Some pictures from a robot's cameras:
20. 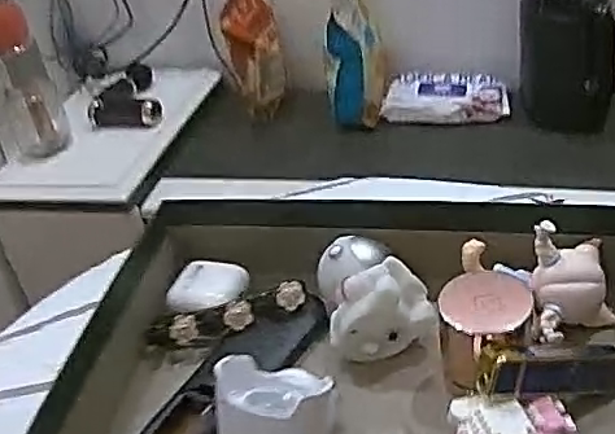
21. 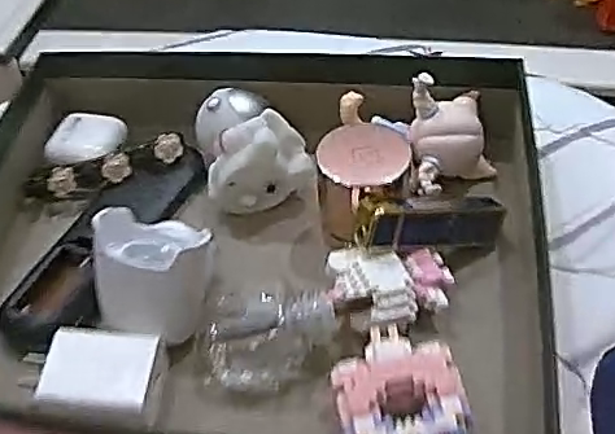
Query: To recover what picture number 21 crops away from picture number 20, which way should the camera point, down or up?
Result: Up
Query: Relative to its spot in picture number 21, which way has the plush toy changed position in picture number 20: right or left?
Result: Right
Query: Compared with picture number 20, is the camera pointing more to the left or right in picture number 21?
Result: Right
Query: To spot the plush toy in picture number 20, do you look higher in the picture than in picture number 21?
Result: No
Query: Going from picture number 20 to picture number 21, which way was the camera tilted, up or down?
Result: Down
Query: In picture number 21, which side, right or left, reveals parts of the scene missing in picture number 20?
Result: Right
